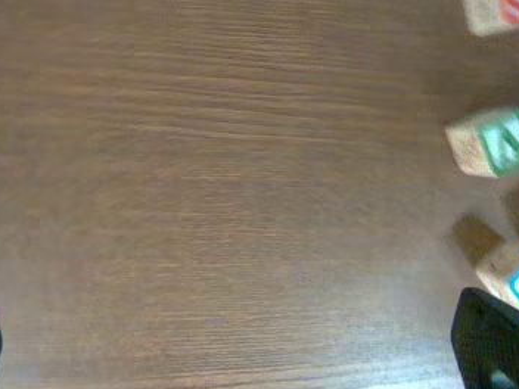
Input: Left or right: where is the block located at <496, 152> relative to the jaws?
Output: Right.
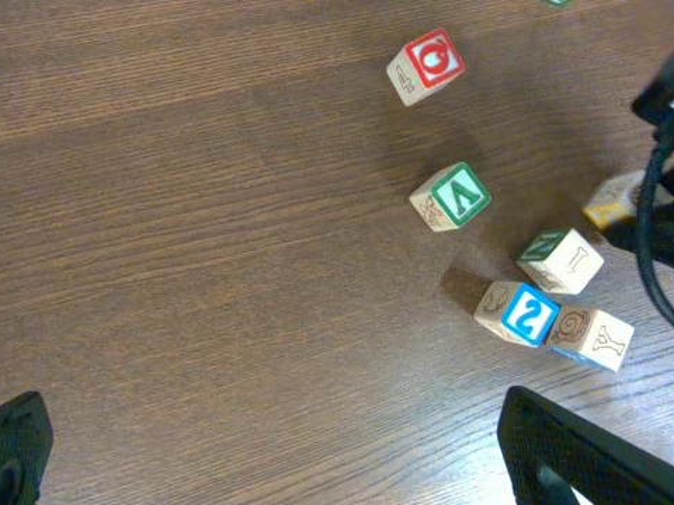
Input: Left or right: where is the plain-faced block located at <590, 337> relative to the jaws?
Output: Right.
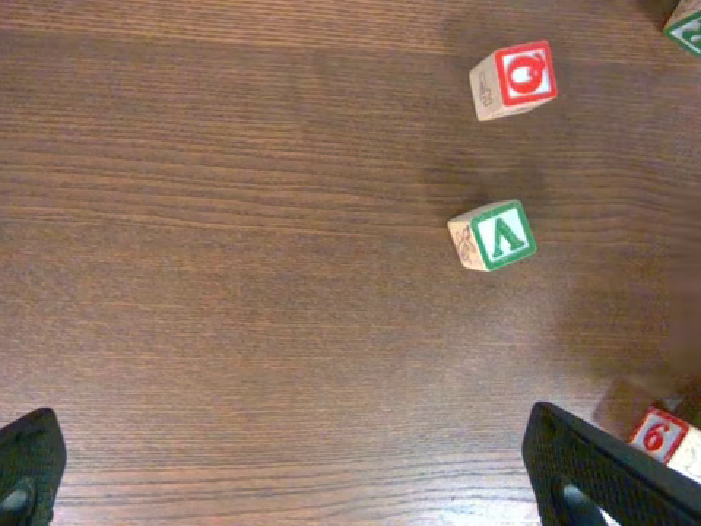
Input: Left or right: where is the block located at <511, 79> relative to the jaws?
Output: Right.
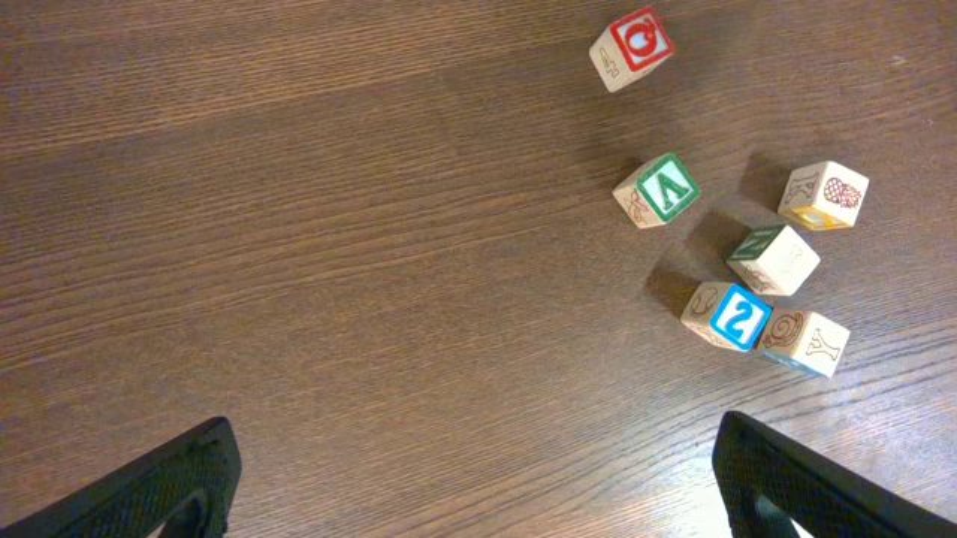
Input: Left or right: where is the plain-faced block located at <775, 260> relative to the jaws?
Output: Right.
